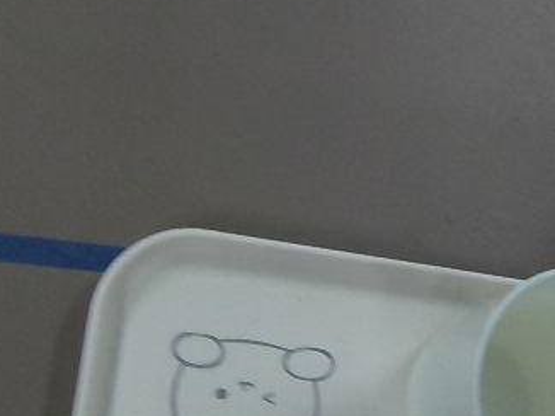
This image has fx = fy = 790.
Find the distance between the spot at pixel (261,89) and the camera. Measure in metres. 0.311
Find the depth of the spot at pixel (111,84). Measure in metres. 0.306
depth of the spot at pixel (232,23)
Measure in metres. 0.317
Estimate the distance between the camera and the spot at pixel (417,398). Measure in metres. 0.282
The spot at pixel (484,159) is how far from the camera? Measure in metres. 0.312
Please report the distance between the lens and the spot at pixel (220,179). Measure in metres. 0.301
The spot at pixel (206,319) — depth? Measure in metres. 0.284
